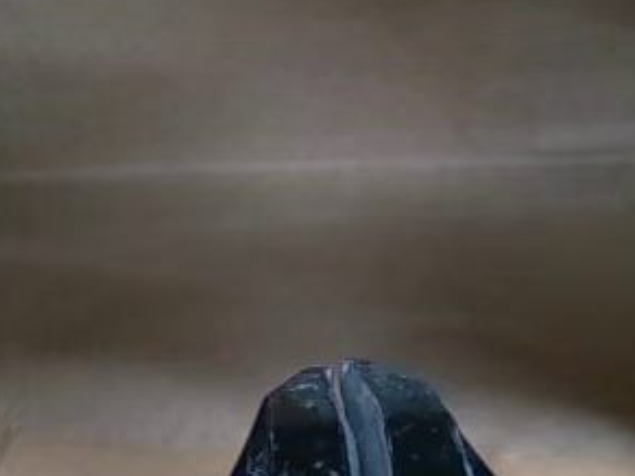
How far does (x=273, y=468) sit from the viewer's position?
7.6 centimetres

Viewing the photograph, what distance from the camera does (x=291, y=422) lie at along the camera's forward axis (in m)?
0.083

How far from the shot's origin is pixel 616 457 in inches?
6.48

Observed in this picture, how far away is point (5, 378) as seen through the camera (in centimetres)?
20.1

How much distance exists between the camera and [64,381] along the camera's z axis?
0.198 m

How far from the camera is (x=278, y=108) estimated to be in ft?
1.002

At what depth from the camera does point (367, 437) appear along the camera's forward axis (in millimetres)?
79

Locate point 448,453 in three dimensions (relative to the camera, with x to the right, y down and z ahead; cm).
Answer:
(1.2, 2.0, 7.8)

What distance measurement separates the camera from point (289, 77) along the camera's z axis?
1.017 feet

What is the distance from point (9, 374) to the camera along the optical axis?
0.204 m
